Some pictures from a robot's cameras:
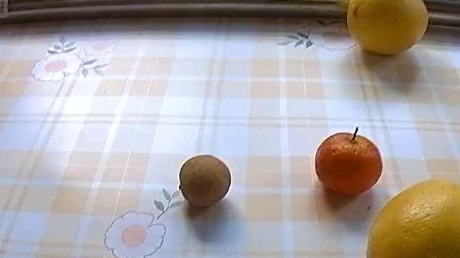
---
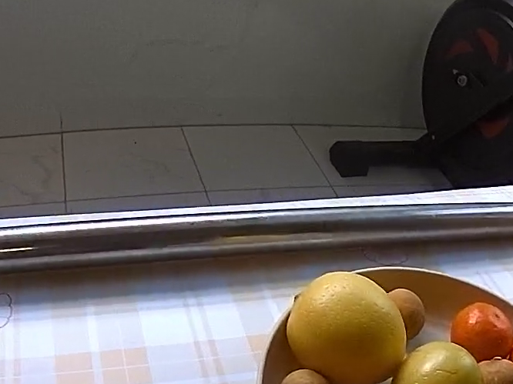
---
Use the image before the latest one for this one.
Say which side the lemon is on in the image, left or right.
Right.
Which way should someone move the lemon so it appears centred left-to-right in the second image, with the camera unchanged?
Left.
